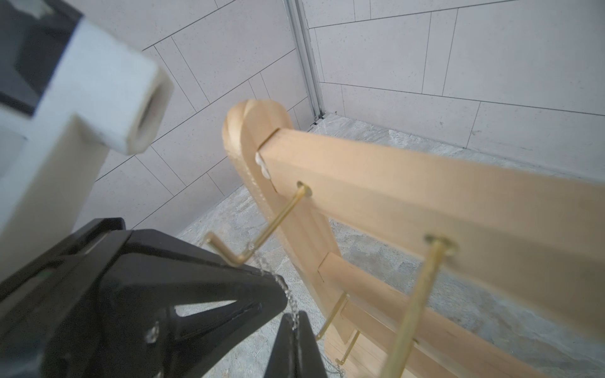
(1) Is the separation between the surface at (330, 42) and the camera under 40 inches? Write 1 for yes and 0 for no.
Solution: 1
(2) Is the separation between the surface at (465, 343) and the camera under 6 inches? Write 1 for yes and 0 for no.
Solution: 1
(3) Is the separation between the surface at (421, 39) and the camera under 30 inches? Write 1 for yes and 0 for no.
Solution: 1
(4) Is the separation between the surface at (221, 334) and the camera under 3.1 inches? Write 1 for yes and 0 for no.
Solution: 0
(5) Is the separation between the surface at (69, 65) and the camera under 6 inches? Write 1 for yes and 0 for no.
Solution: 1
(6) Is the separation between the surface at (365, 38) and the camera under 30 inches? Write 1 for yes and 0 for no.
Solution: 1
